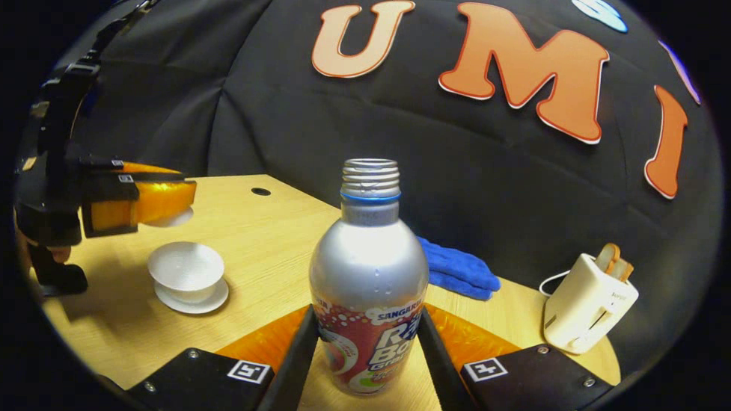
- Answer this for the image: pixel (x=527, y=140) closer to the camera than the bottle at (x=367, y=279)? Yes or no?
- No.
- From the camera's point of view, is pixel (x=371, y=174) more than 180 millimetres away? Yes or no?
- No.
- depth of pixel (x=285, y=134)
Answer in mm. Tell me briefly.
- Pixel (x=285, y=134) appears at a camera distance of 663 millimetres.
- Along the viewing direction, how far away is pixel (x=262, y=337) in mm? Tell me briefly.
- The camera depth at pixel (x=262, y=337) is 97 millimetres.
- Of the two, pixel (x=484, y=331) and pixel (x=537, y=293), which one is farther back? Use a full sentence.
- Of pixel (x=484, y=331) and pixel (x=537, y=293), the more remote from the camera is pixel (x=537, y=293).
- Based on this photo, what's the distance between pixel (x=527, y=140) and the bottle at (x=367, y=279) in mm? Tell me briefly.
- Straight-line distance, pixel (x=527, y=140) to the bottle at (x=367, y=279): 446 millimetres.
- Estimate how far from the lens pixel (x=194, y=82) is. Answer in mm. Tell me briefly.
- Pixel (x=194, y=82) appears at a camera distance of 605 millimetres.
